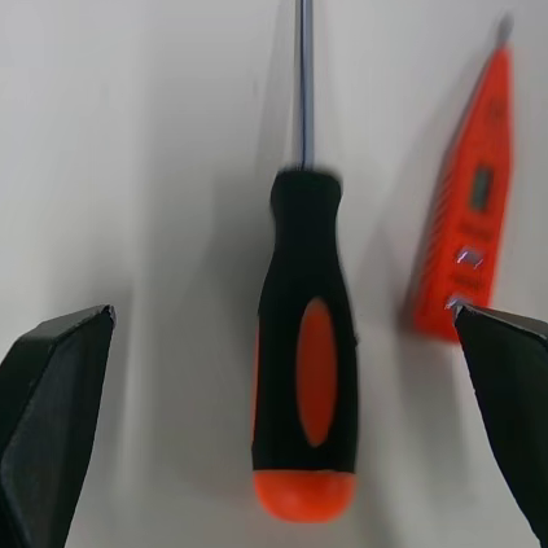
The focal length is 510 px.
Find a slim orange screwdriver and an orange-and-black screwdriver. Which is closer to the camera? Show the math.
Slim orange screwdriver: pixel (473, 224), depth ≈ 13.0 cm
Orange-and-black screwdriver: pixel (305, 360), depth ≈ 11.0 cm
Comparison: 11.0 < 13.0
Closer to the camera: orange-and-black screwdriver
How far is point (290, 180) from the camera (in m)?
0.13
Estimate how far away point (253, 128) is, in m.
0.14
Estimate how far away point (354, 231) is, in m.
0.13
